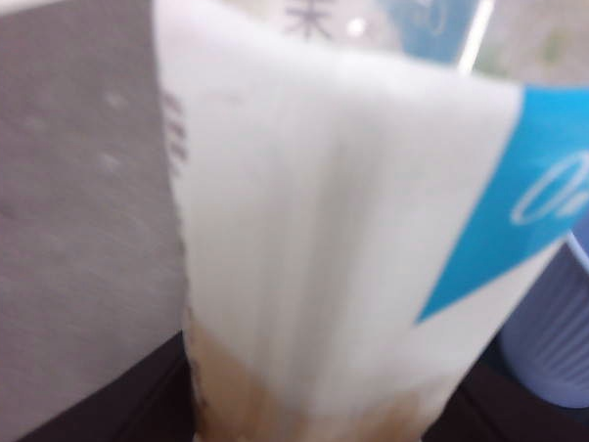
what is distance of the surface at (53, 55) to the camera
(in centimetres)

About 41cm

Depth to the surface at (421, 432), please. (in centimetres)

About 8cm

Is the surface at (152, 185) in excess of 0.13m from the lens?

Yes

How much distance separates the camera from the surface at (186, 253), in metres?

About 0.06m

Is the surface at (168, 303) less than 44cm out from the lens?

Yes

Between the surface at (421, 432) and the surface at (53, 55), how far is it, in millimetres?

About 446mm

